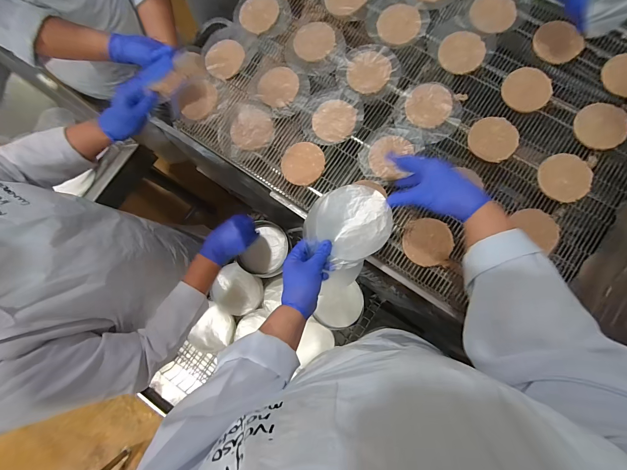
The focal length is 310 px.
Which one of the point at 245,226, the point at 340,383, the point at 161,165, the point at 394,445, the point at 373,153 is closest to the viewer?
the point at 394,445

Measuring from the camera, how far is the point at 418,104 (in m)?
0.60

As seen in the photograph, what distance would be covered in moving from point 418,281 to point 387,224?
0.462 feet

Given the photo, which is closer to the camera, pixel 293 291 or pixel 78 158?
pixel 293 291

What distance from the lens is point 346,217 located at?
0.51m

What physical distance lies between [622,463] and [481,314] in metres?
0.23

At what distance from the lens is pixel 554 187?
1.778 ft

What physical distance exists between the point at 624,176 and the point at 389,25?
1.681ft

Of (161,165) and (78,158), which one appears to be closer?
(78,158)

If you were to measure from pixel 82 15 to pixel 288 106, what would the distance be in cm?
50.8

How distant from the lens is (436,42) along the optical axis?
2.012 feet

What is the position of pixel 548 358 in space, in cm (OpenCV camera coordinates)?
(24.0, 12.6, 31.4)

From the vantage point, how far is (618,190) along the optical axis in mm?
540

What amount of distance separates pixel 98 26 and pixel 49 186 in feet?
1.30

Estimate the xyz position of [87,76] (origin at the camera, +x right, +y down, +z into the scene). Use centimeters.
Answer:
(-62.4, -43.6, 84.9)

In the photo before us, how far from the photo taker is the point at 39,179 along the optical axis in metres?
0.62

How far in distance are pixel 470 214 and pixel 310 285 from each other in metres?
0.24

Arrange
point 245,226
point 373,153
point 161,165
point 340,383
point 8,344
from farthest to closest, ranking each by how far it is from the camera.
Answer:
point 161,165 → point 245,226 → point 373,153 → point 8,344 → point 340,383

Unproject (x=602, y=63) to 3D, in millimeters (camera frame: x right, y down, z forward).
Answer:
(544, -323, 578)

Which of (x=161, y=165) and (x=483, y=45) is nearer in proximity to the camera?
(x=483, y=45)

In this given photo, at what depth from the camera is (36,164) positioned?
0.60 meters

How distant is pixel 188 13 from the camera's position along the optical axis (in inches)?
48.30

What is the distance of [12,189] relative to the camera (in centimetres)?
52.8
